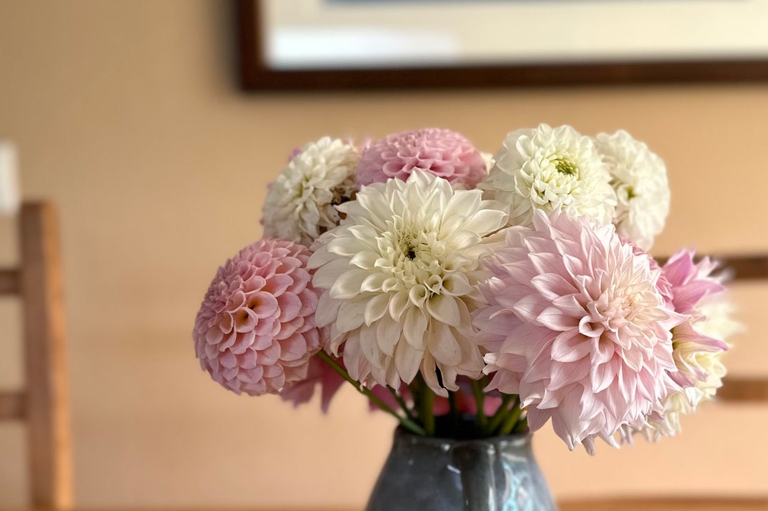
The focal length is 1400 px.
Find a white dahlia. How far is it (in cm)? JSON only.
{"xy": [405, 280], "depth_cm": 76.6}
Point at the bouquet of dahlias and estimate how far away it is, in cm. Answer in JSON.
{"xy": [474, 290], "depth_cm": 76.9}
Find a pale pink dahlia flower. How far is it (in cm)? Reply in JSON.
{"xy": [577, 328], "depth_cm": 74.0}
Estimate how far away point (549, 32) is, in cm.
195.0
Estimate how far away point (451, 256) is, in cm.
76.7
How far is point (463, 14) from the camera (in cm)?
194.7
